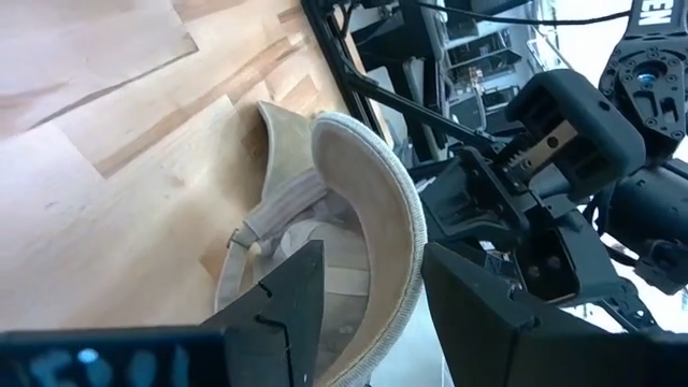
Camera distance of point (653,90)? 230 millimetres
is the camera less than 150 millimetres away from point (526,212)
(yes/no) no
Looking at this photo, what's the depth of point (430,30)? 825 millimetres
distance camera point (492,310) 66 millimetres
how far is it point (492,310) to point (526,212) 164 millimetres
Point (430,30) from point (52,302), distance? 861 millimetres
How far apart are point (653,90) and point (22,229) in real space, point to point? 391 millimetres
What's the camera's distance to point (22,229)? 184 millimetres
